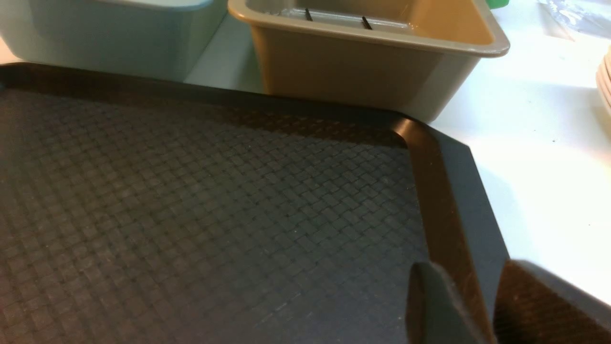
- Range to the surface at (463, 248)?
- 24.3 cm
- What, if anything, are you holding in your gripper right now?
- Nothing that can be seen
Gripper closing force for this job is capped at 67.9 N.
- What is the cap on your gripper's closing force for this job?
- My gripper's closing force is capped at 67.9 N.
- I want to know how far the brown tub near (357, 71) is from the camera.
- 33.7 cm
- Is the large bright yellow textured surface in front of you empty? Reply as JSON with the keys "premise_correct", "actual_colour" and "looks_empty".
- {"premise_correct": false, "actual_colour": "black or very dark brown", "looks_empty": true}
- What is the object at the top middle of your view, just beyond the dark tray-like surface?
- A brown tub
